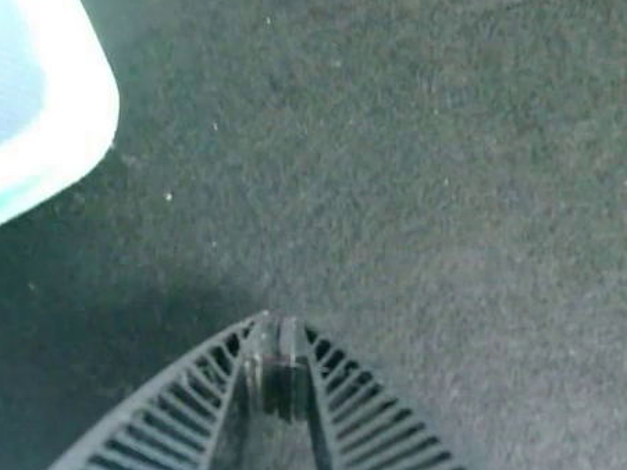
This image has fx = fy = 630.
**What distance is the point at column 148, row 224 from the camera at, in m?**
0.169 m

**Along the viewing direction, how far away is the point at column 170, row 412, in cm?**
10.2 cm

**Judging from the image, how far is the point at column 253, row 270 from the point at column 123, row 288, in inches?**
1.4 in

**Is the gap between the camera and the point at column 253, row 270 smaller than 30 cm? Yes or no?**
Yes

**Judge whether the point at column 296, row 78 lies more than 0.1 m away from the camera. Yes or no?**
Yes

